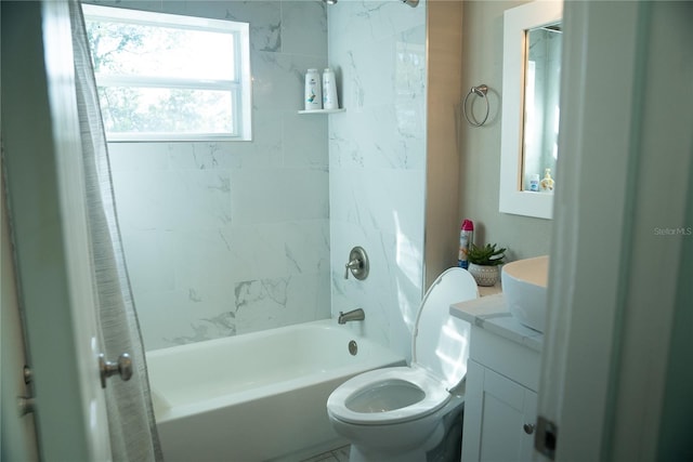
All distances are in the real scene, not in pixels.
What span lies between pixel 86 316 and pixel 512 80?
69.7 inches

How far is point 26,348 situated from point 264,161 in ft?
7.03

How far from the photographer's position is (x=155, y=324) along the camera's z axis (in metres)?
2.77

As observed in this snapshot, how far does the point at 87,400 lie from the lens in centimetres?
77

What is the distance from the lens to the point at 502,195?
2.15 meters

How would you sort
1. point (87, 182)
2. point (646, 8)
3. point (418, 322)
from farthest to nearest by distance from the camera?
point (418, 322) > point (87, 182) > point (646, 8)

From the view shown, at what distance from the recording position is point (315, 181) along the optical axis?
10.1ft

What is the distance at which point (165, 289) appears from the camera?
9.07 ft

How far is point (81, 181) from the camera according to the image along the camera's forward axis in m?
1.20

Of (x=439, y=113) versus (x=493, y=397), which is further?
(x=439, y=113)

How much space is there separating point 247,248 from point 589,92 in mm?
2465

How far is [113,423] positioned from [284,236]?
1.75m

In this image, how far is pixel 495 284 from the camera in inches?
83.7

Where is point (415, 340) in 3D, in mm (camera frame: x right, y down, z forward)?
(306, 487, 2297)

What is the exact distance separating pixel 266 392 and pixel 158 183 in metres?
1.20

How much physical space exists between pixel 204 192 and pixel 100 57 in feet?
2.74

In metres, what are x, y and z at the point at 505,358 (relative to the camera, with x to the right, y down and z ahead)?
(0.46, 0.37, 1.51)

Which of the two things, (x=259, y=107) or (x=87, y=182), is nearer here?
(x=87, y=182)

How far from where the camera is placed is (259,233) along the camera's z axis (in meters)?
2.97

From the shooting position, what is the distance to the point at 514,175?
2080 millimetres

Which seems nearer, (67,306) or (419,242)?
(67,306)

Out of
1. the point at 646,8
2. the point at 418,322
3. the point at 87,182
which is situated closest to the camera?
the point at 646,8

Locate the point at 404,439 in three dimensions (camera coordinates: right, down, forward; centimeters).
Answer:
(22, 78, 192)
